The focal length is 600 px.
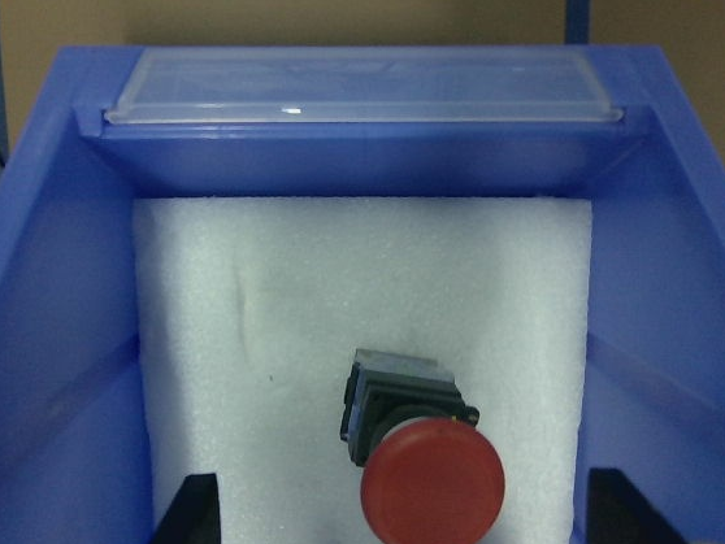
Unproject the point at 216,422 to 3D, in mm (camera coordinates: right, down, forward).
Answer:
(-54, 55, 220)

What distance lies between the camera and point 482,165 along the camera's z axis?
20.2 centimetres

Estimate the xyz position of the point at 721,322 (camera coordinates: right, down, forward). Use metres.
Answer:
(0.096, 0.014, 0.162)

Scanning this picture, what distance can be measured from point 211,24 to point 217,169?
7.5 cm

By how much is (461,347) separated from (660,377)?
6.6 cm

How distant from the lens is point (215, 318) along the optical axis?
0.217 metres

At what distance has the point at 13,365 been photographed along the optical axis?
15.3 centimetres

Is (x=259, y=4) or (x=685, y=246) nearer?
(x=685, y=246)

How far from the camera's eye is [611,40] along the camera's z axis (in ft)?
0.794

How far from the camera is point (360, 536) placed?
0.228m

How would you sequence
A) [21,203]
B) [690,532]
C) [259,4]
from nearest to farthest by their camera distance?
[21,203] → [690,532] → [259,4]

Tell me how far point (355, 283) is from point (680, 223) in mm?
106

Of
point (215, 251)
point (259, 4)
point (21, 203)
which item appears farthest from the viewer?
point (259, 4)

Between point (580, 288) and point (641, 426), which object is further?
point (580, 288)

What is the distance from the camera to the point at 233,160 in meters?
0.195

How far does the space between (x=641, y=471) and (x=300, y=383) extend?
0.119 m

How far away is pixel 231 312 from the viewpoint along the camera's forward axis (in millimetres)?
217

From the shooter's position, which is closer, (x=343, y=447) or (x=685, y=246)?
(x=685, y=246)

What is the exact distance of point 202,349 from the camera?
218 millimetres

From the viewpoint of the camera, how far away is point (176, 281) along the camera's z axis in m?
0.215

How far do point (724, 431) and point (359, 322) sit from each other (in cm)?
11.7

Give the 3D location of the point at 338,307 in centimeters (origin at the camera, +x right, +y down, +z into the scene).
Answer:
(-0.9, 1.3, 22.0)

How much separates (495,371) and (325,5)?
6.20 inches
